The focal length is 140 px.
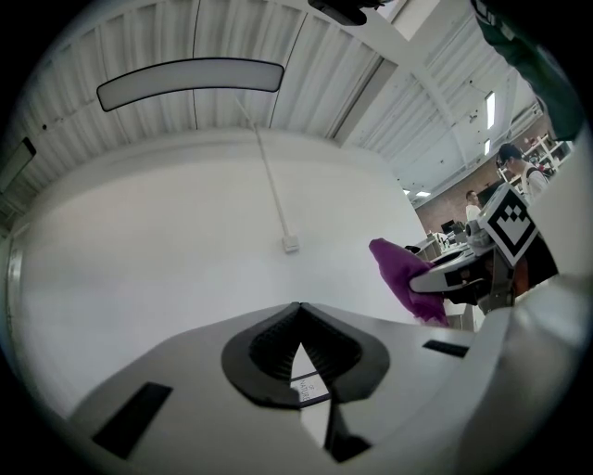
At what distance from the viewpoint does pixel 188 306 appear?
1.699 ft

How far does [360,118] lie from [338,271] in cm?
151.4

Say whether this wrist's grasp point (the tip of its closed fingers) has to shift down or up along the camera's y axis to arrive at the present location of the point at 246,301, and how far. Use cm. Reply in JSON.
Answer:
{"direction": "down", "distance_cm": 26.0}

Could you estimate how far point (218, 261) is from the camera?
0.64 metres

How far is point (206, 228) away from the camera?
0.68 metres

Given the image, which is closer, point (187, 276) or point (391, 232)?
point (187, 276)

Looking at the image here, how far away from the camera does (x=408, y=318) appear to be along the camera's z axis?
2.746 ft

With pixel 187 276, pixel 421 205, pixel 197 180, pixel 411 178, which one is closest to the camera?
pixel 187 276

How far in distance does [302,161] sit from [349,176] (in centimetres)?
49.4

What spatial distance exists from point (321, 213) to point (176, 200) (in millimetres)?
931

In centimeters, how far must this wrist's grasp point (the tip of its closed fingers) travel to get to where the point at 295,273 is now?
64.5

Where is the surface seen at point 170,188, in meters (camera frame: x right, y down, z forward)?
(-0.790, -0.302, 0.688)

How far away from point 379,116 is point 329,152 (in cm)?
86.5

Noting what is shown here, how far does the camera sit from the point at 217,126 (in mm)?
1013

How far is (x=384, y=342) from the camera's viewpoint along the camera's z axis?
0.05 meters

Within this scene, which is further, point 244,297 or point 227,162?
point 227,162

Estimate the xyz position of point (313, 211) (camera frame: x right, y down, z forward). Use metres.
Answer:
(0.122, -0.166, 0.936)

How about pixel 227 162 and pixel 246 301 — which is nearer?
pixel 246 301

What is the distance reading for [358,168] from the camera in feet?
4.56

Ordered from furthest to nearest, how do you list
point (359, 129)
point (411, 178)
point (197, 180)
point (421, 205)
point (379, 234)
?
point (421, 205) > point (411, 178) > point (359, 129) > point (379, 234) > point (197, 180)

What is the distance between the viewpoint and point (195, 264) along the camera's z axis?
0.60m

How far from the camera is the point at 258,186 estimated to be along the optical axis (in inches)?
34.81

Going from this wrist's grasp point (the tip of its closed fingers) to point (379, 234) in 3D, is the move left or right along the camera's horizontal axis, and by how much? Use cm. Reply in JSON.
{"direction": "right", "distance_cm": 69.5}

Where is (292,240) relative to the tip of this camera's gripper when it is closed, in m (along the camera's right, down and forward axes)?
(-0.026, -0.029, 0.662)

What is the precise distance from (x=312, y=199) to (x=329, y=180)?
0.31 meters

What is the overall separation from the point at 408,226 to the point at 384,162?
3.788 feet

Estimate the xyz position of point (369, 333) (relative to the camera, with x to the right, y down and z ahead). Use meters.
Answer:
(0.040, 0.053, 0.062)
